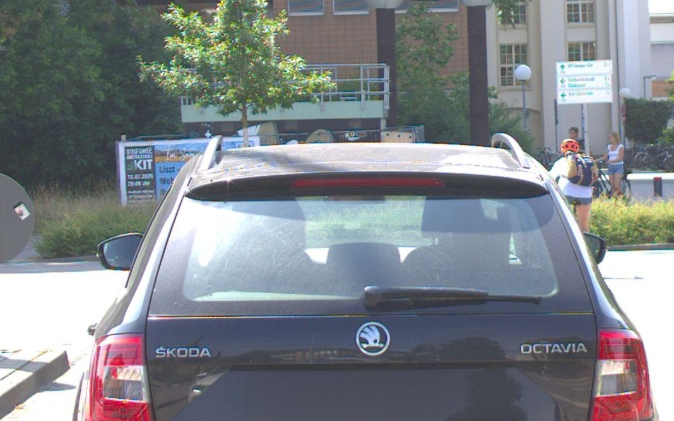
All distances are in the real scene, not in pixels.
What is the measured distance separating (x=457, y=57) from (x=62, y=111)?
1285 cm

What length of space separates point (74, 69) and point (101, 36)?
4.64ft

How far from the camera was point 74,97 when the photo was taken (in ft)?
171

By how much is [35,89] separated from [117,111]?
6.23 meters

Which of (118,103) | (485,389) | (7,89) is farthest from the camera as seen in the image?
(118,103)

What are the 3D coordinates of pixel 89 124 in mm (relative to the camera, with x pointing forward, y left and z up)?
(57966, 6597, 2294)

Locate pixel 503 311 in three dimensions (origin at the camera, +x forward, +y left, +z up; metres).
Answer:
(5.65, -0.44, -0.26)

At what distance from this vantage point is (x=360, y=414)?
5.57 m

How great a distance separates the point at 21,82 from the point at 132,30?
34.2ft

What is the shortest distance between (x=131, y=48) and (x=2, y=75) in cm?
875

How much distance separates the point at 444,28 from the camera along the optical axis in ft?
214

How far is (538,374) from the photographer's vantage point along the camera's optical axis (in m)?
5.50

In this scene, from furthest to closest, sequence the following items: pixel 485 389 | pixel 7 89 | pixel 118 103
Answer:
1. pixel 118 103
2. pixel 7 89
3. pixel 485 389

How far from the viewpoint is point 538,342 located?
18.2 feet

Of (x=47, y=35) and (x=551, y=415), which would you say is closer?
(x=551, y=415)

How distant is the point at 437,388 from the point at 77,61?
47491 millimetres

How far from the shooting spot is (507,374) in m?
5.48

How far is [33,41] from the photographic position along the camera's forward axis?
181 ft

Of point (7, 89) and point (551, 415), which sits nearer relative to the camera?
point (551, 415)

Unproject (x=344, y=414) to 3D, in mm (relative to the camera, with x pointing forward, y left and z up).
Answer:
(5564, -19, -520)

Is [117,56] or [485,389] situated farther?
[117,56]

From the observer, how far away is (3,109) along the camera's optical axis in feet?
169

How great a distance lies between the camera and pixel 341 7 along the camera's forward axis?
7815cm
